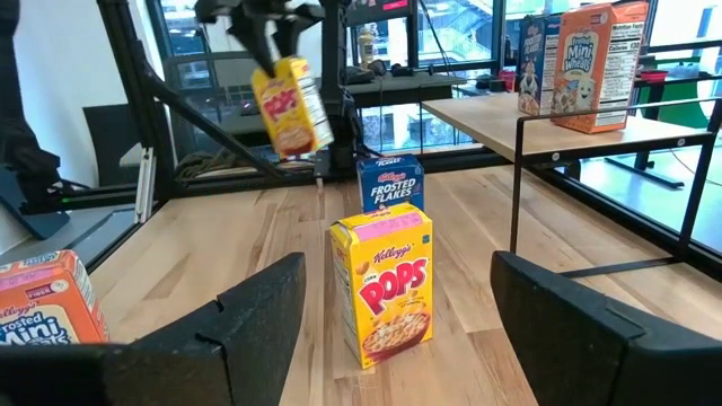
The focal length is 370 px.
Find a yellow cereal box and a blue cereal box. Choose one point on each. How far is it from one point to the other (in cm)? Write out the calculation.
Yellow cereal box: at (381, 238), depth: about 27.1 cm
Blue cereal box: at (389, 175), depth: about 42.4 cm
Difference across the image: about 6.0 cm
Depth difference = 42.4 - 27.1 = 15.3 cm
Straight-line distance = sqrt(difference across the image^2 + depth difference^2) = sqrt(6.0^2 + 15.3^2) = 16.4 cm
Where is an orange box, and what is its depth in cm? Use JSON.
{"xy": [51, 315], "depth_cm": 25.9}
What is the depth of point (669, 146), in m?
0.353
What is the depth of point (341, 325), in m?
0.361
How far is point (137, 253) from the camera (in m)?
0.533
